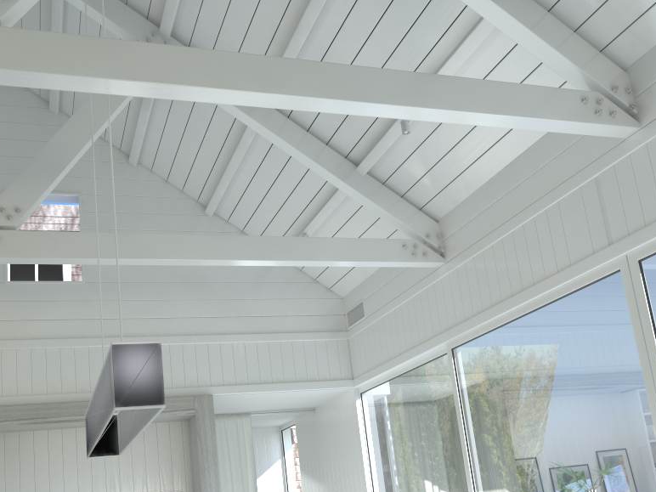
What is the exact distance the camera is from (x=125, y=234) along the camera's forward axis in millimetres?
5627

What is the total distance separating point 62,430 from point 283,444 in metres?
4.20

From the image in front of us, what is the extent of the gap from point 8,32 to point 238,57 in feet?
3.35

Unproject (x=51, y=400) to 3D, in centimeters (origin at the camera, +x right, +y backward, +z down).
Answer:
(-270, -713, 150)

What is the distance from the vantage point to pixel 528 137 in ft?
18.0

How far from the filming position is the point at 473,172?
6014mm

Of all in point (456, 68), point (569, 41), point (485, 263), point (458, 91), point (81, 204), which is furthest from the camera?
point (81, 204)

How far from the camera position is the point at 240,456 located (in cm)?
888

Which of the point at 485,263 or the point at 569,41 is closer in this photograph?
the point at 569,41

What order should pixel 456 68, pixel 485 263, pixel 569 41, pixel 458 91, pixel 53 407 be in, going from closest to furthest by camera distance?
pixel 458 91 → pixel 569 41 → pixel 456 68 → pixel 485 263 → pixel 53 407

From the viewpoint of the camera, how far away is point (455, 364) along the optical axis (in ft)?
21.1

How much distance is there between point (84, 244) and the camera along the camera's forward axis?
549 centimetres

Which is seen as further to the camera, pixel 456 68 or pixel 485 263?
pixel 485 263

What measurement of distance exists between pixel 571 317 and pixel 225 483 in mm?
5212

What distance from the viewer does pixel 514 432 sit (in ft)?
18.4

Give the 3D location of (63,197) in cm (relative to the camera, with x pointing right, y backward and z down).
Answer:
(-282, -804, -51)

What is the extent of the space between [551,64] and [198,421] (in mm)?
4832

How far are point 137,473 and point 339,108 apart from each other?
16.8 feet

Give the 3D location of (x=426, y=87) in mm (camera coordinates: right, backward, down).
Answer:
(519, -4084, -825)

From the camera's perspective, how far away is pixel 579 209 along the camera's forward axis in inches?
198

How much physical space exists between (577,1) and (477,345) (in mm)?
2719

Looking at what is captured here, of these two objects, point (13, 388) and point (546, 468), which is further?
point (13, 388)

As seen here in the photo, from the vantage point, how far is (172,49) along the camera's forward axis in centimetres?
361
